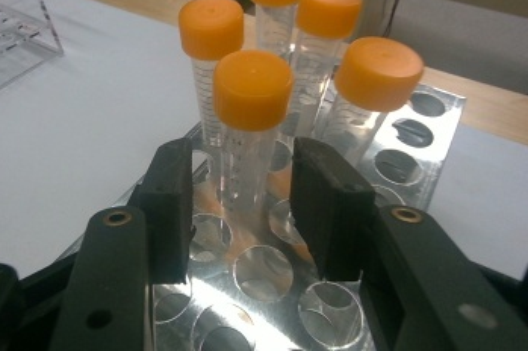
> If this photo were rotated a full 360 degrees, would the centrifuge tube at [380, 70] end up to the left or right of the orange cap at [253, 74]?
right
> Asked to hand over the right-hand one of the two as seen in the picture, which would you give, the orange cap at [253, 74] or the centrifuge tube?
the centrifuge tube
